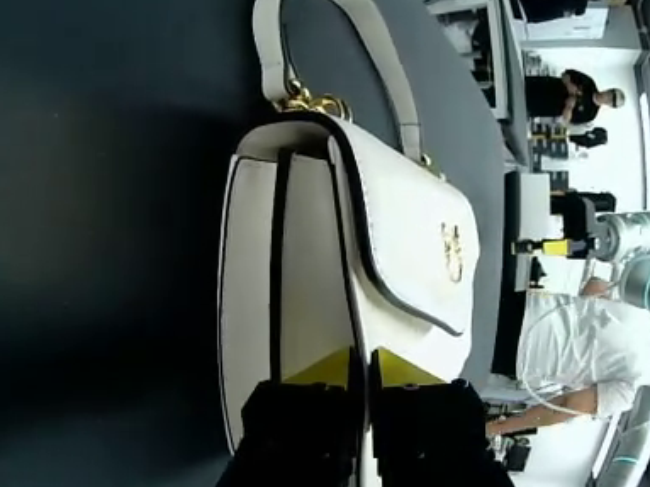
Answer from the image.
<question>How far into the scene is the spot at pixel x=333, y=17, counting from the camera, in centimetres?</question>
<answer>Somewhere near 18.8 cm.</answer>
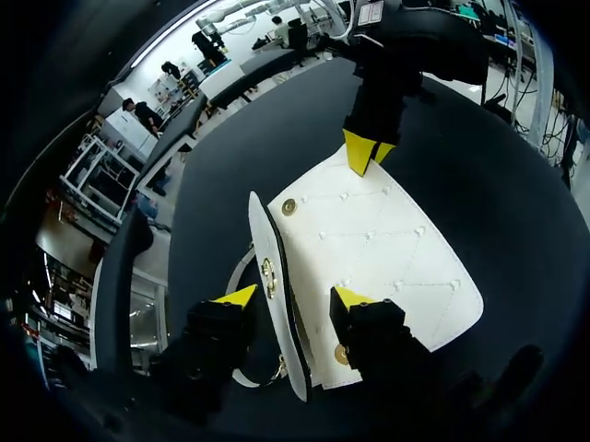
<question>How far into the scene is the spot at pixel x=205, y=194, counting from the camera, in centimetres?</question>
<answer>Somewhere near 41.3 cm.</answer>
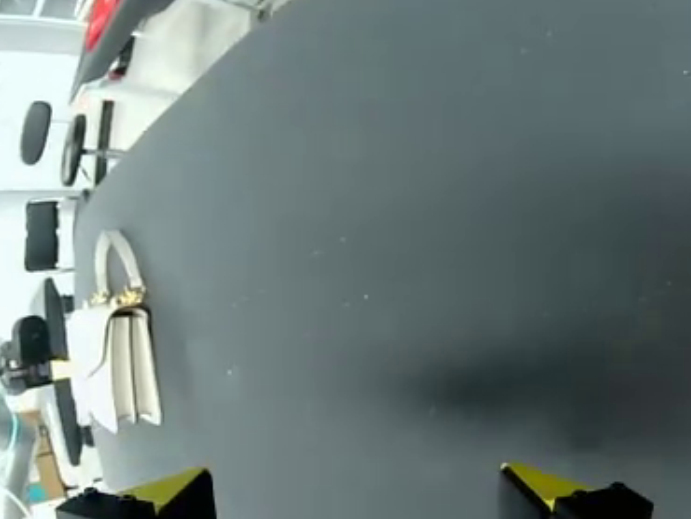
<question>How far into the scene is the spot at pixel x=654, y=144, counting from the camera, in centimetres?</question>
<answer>Somewhere near 11.4 cm.</answer>
